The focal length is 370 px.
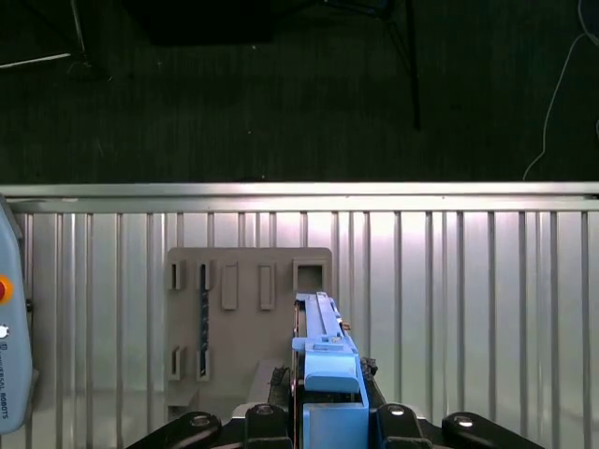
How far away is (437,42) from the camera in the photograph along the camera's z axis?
4.234ft

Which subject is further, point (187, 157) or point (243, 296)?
point (187, 157)

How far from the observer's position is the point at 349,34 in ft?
4.232

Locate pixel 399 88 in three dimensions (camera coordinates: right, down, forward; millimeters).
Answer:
(347, -489, 1285)

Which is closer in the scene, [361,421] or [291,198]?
[361,421]

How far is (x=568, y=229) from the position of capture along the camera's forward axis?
465mm

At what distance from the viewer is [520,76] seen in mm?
1287

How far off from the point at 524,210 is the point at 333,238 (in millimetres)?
246

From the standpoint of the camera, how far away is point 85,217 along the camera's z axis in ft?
1.558

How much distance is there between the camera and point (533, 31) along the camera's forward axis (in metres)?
1.293

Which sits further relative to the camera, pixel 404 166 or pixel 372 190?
pixel 404 166

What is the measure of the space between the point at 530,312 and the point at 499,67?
113.9cm

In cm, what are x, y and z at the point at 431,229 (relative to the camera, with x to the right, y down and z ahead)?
(16.8, 0.1, 47.0)

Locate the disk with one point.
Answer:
(323, 359)

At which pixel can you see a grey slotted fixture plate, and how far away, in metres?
(244,310), 0.461 metres

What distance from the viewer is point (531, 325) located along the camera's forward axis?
464 mm

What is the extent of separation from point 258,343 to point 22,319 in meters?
0.283

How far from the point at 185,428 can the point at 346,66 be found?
1359 mm

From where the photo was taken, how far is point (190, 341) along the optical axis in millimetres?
463
